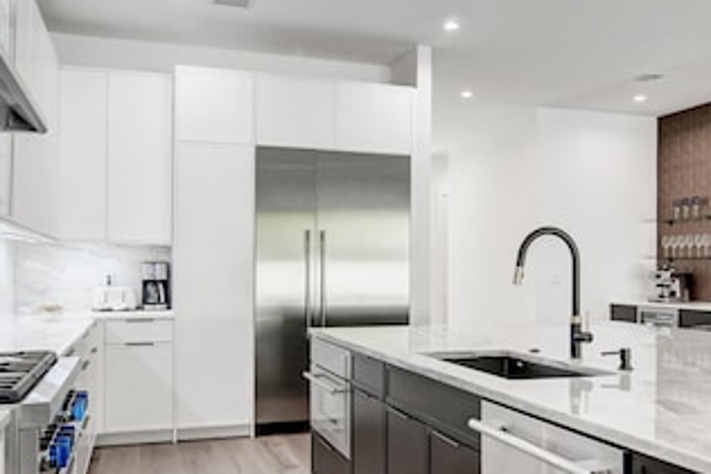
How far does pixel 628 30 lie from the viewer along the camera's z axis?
16.6 ft

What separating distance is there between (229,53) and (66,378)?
4.00 m

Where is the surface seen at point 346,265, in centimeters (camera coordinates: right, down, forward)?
(-6, 22, 527)

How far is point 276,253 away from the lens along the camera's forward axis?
5.16 m

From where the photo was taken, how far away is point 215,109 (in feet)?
16.8

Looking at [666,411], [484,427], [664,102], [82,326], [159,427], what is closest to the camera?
[666,411]

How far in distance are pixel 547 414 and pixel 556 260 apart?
6.20 m

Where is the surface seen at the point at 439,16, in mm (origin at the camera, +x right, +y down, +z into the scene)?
(586, -1517, 4892)

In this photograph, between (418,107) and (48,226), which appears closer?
(48,226)

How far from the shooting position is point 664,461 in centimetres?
122

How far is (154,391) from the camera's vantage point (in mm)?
4877

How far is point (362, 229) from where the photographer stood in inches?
210

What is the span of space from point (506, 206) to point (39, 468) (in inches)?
265

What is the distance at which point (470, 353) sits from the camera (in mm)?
2540

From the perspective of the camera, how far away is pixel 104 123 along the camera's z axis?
506cm

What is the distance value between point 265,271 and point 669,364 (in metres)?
3.39

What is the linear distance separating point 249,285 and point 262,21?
1.88 meters

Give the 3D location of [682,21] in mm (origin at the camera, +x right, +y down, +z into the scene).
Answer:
(2284, -1497, 4841)

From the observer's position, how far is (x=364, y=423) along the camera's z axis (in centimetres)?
286

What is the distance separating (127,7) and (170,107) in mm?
721

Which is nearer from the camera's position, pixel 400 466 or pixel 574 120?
pixel 400 466

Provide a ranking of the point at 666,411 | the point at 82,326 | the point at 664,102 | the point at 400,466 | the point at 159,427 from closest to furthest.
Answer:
the point at 666,411 < the point at 400,466 < the point at 82,326 < the point at 159,427 < the point at 664,102

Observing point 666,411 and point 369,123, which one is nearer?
point 666,411
